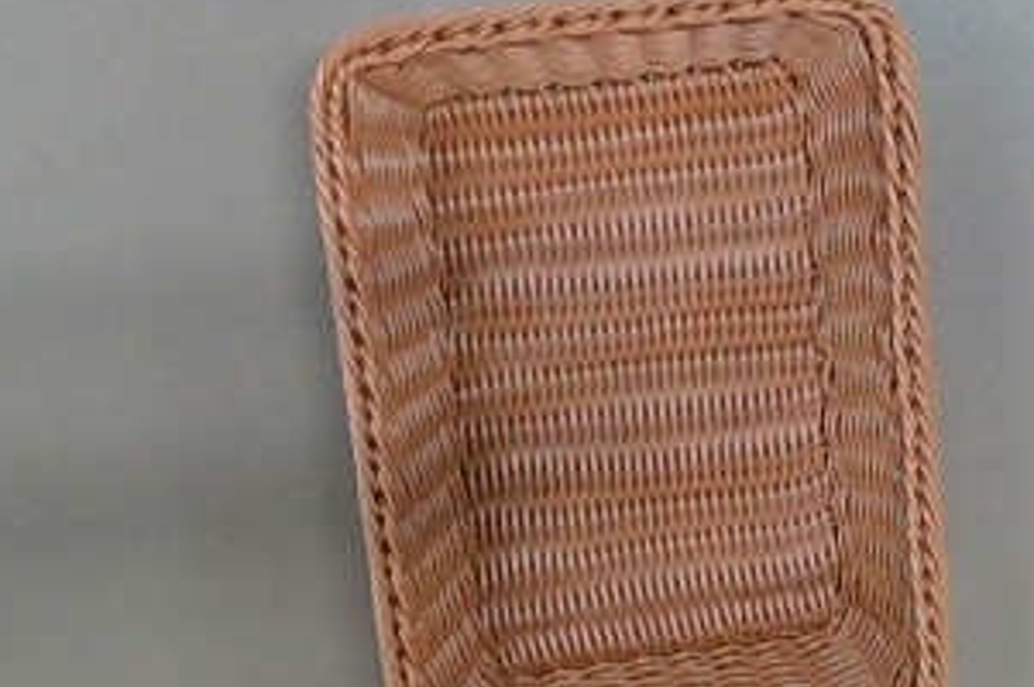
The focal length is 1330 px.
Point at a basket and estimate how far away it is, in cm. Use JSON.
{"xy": [623, 218], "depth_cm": 60.2}
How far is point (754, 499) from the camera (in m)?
0.628
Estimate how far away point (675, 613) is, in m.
0.636
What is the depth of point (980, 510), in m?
0.636
